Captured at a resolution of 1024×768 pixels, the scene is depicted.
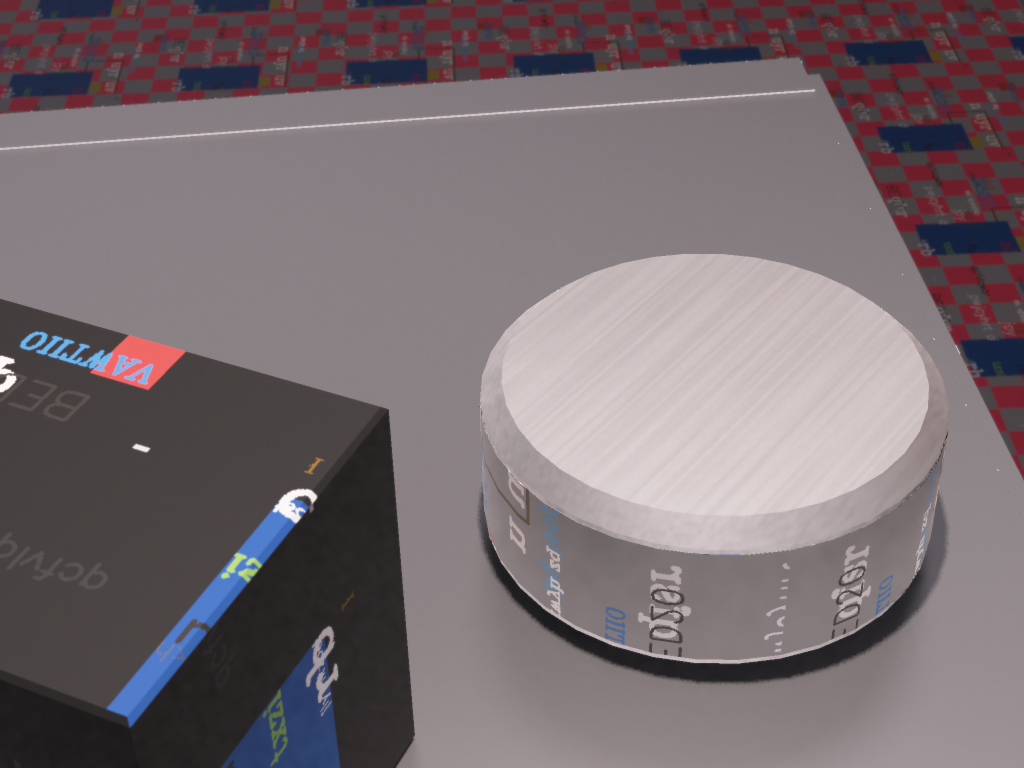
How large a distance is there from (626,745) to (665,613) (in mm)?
23

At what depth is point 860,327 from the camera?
1.108ft

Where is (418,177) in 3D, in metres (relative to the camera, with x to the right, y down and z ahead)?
(-0.023, -0.051, 0.449)

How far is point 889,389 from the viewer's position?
12.72 inches

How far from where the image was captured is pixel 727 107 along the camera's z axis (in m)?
0.473

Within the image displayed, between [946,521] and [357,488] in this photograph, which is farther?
[946,521]

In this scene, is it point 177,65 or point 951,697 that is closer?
point 951,697

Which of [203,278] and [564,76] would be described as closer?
[203,278]

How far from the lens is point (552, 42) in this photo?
2961 mm

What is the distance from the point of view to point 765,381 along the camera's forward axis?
326mm

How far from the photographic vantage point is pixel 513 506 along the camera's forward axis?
1.046 feet

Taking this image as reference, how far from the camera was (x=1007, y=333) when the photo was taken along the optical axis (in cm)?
231.4

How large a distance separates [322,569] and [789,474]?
9.0 centimetres

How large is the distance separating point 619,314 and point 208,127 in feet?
0.557

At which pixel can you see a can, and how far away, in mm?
(711, 457), 309 mm

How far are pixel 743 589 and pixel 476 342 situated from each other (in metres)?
0.112

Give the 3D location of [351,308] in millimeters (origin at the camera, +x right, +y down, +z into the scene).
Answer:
(-36, -17, 406)

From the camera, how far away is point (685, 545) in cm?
29.8
